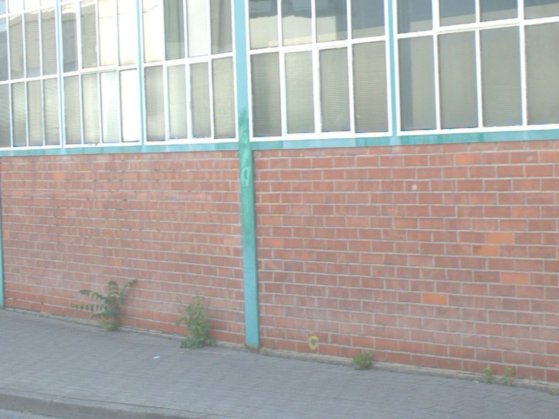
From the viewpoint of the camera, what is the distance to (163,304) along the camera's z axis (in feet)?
47.4

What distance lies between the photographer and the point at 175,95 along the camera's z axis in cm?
1438

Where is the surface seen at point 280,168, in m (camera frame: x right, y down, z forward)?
(0.00, -0.30, 12.72)

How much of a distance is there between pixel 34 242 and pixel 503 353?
6971mm

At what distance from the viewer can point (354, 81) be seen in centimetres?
1317

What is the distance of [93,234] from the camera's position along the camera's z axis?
51.3ft

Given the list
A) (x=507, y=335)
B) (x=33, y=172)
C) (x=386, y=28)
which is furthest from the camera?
(x=33, y=172)

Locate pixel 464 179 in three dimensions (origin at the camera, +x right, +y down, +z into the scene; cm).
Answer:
(119, -19, 1118)

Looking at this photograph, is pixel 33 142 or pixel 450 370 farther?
pixel 33 142

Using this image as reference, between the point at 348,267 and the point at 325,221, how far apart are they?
1.29 ft

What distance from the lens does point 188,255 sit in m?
14.0

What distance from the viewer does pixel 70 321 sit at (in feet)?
52.3

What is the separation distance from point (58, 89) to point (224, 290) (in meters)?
3.51

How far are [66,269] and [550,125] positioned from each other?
651 cm

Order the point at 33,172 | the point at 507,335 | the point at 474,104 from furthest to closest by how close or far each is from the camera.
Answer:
the point at 33,172 > the point at 474,104 > the point at 507,335

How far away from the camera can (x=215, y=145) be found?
13.5 m

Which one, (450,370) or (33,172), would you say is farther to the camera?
(33,172)

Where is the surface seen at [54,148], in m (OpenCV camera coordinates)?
(-2.10, -0.56, 16.22)

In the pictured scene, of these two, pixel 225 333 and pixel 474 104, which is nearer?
pixel 474 104

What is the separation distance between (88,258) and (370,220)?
14.7 ft

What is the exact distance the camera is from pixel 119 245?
1512 cm

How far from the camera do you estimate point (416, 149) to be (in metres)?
11.5

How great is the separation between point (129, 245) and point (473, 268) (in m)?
4.60
